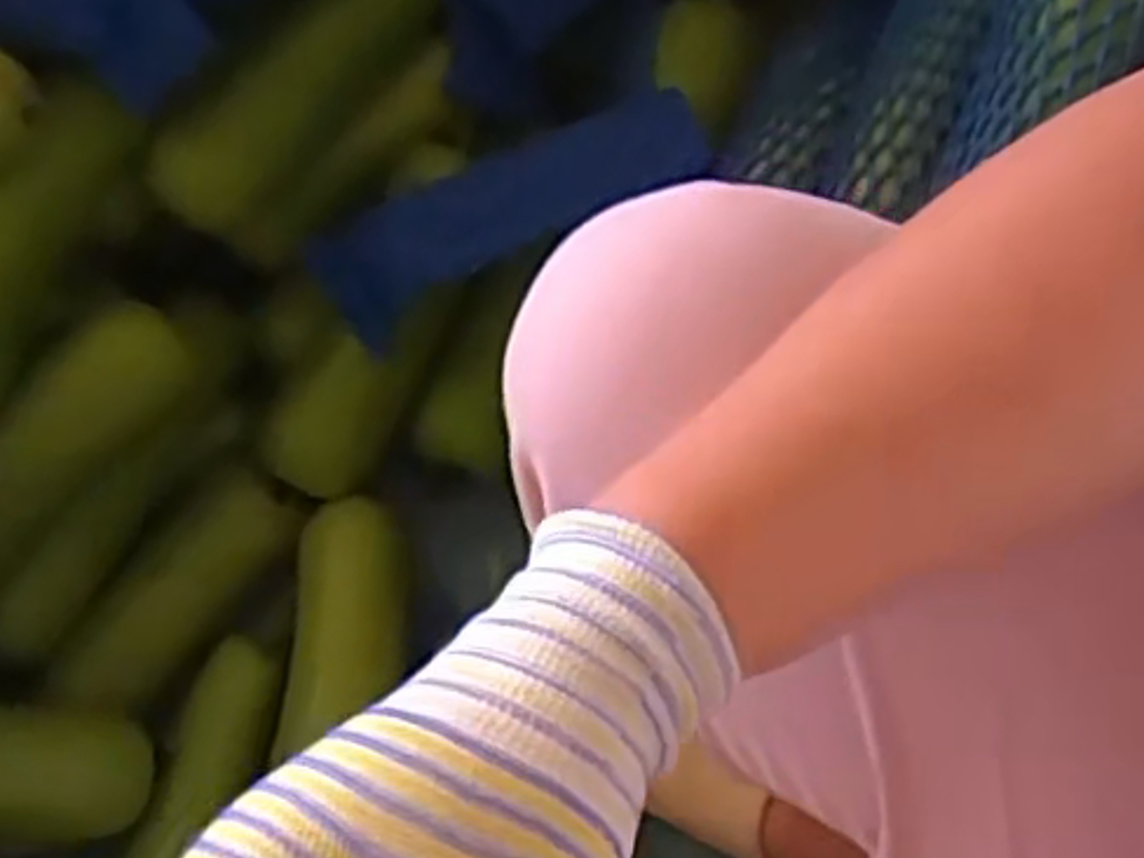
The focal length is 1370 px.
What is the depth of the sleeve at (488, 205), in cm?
71.3
